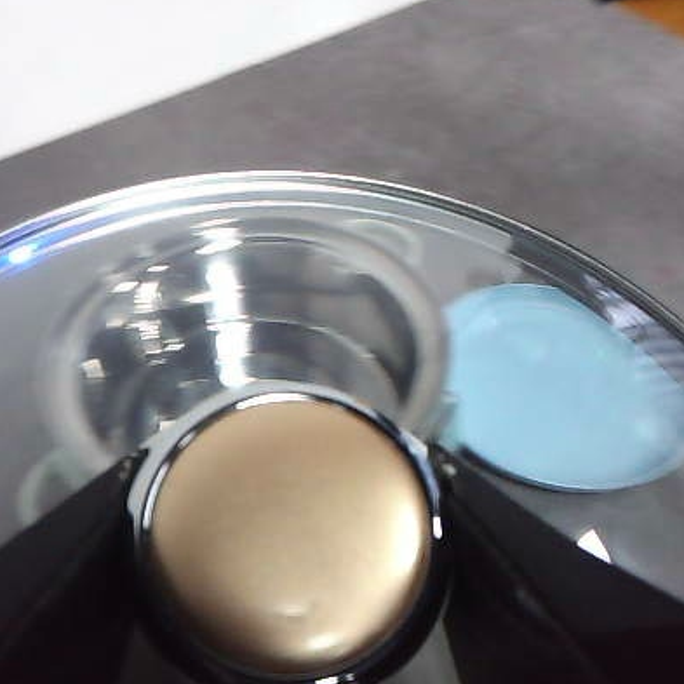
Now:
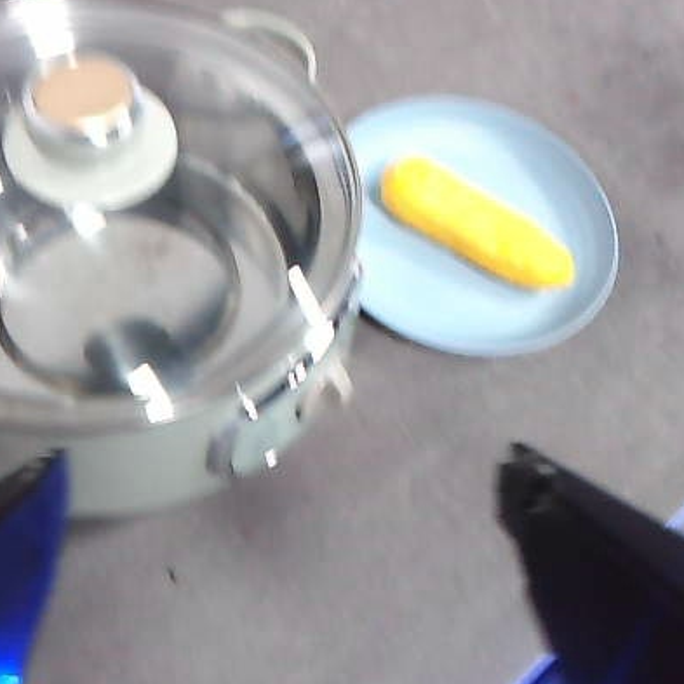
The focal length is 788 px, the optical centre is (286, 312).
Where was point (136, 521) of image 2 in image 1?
hidden
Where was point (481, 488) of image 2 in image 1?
hidden
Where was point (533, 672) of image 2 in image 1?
out of view
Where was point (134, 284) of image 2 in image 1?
hidden
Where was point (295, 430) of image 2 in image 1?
hidden
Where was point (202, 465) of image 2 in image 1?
hidden
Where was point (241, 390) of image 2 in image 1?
hidden
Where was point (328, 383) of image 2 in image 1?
hidden
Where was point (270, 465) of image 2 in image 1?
hidden
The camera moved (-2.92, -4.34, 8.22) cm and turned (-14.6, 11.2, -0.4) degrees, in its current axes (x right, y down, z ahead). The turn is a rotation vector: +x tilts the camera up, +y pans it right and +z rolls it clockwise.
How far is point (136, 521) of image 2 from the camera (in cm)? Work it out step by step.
Match in image 1: hidden, so can't triangulate
Estimated depth ≈ 42.0 cm
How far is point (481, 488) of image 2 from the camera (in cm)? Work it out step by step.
Match in image 1: hidden, so can't triangulate
Estimated depth ≈ 44.5 cm
